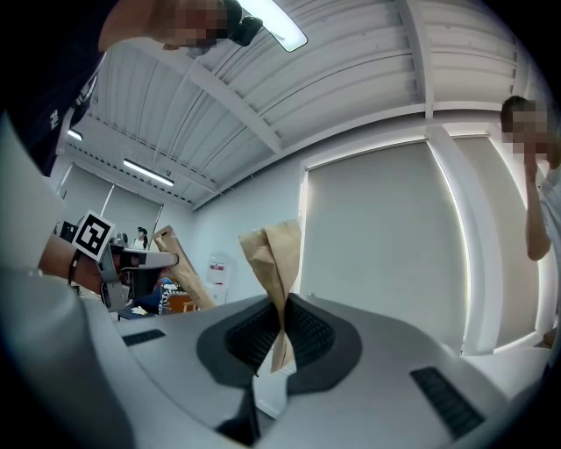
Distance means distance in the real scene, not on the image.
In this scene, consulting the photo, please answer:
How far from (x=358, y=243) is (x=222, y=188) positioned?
272.7 centimetres

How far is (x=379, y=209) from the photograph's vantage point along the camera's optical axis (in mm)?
1082

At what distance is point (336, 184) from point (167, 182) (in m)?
3.174

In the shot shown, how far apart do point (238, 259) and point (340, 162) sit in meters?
1.871

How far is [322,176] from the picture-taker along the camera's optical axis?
62.65 inches

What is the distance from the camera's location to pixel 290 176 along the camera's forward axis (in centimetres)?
169.6

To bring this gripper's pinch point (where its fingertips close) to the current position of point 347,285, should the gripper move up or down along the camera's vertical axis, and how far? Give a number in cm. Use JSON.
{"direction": "down", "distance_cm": 48.7}

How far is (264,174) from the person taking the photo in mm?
2096

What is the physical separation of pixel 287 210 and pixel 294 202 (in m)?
0.130

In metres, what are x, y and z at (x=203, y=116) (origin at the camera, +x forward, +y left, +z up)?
(1.350, 1.068, 1.492)

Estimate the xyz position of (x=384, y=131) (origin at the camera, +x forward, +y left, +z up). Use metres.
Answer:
(1.048, -1.121, 1.029)

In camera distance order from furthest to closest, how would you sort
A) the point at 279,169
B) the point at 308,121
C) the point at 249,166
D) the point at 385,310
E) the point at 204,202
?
the point at 204,202, the point at 249,166, the point at 279,169, the point at 308,121, the point at 385,310

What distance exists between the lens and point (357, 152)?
1346mm

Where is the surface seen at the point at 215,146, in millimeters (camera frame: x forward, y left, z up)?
(1876, 1108, 1317)

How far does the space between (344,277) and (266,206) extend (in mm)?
1269

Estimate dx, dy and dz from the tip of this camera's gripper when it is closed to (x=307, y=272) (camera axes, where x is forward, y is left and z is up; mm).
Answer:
(1217, -272, -440)

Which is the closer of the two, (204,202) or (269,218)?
(269,218)

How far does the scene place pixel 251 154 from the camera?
2038 millimetres

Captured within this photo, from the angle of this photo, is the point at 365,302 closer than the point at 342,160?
Yes

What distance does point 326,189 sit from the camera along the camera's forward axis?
149.3cm

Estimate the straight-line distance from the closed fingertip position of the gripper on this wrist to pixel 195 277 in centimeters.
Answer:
22.5

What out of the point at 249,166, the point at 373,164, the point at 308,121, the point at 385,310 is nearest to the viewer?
the point at 385,310

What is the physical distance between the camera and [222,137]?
1.718m

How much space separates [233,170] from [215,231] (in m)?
1.296

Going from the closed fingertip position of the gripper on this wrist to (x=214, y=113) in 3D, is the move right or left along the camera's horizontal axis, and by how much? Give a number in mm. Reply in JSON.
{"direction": "left", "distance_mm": 888}

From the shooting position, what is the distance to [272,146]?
1639 mm
